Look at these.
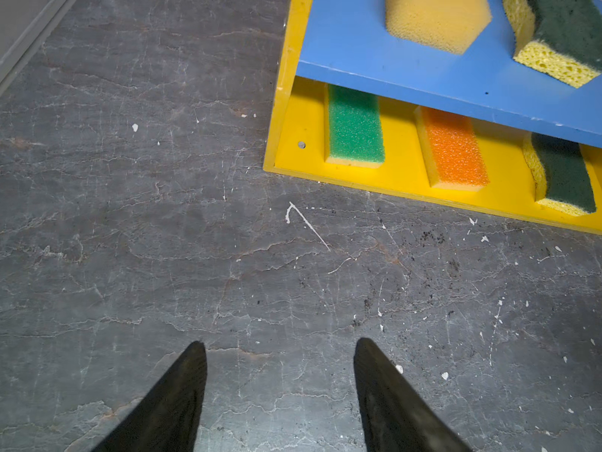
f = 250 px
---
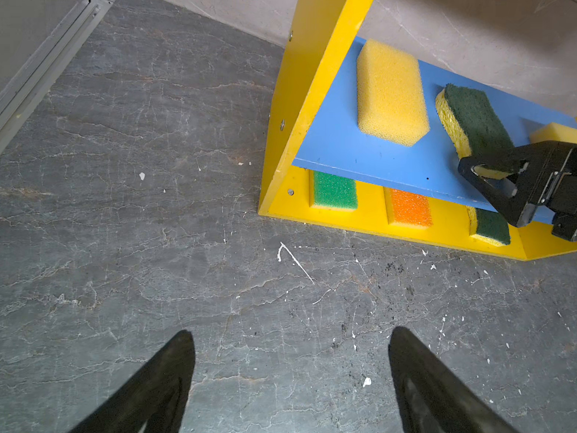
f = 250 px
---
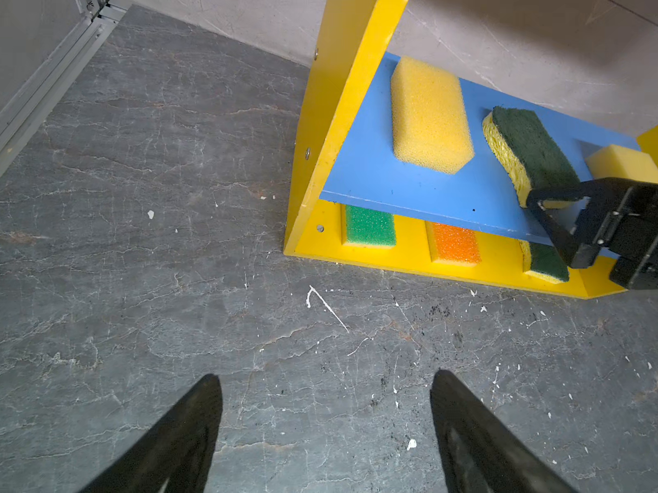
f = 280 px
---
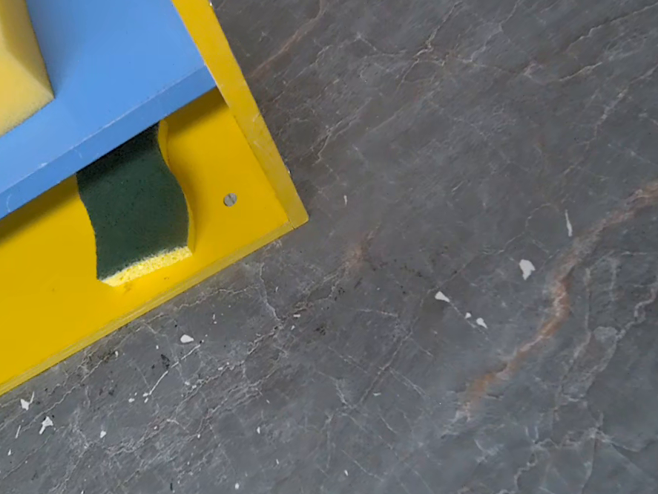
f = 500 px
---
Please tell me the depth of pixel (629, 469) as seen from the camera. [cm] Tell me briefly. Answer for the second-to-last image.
Roughly 37.7 cm.
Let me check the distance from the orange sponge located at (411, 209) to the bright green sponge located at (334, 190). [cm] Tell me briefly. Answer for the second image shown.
Somewhere around 13.3 cm.
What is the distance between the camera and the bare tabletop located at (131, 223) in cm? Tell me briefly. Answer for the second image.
The depth is 30.7 cm.
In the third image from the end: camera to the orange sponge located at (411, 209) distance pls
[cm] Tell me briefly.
I'd say 39.0 cm.
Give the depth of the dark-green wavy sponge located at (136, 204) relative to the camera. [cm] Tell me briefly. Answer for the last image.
It's 32.2 cm away.
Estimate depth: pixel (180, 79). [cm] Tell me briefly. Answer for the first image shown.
Roughly 31.5 cm.
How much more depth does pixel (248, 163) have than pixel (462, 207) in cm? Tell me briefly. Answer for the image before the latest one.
by 11.9 cm
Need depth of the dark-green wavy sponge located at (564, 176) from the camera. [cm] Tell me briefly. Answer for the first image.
It's roughly 36.2 cm from the lens.
